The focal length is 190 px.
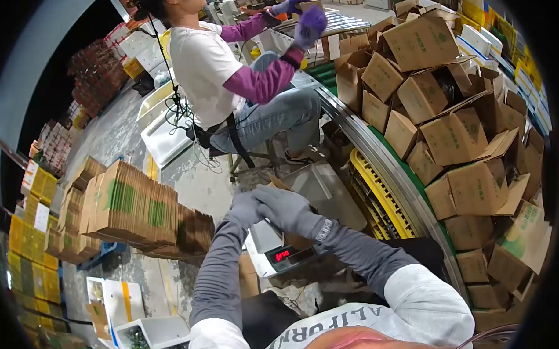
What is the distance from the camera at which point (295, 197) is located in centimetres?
41.9

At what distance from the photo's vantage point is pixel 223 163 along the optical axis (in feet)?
3.547

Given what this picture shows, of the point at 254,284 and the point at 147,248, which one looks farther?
the point at 254,284

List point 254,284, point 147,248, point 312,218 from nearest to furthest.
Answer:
point 312,218
point 147,248
point 254,284

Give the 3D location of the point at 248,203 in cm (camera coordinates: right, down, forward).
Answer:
(-6.9, 6.5, 41.8)

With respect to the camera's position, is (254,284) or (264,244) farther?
(254,284)

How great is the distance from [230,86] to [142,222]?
48.8 cm

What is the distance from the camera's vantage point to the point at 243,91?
0.488 meters

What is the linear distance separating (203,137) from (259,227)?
0.442 m

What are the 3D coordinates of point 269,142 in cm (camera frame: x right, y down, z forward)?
(-5.5, -18.4, 106.6)

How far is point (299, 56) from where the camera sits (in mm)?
483

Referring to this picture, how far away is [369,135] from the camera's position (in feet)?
1.784

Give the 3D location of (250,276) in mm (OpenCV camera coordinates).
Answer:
(-123, 452, 740)

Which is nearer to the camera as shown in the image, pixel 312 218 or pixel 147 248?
pixel 312 218

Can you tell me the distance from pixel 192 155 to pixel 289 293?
1038mm

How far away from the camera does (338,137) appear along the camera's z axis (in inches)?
35.65

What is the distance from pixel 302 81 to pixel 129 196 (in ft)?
2.486

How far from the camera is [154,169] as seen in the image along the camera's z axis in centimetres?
123.8

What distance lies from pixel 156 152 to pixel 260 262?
43.37 inches

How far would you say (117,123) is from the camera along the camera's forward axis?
197.0 centimetres

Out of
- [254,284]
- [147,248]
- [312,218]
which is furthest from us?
[254,284]

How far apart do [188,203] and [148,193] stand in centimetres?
54.0

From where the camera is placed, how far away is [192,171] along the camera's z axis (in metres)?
1.126
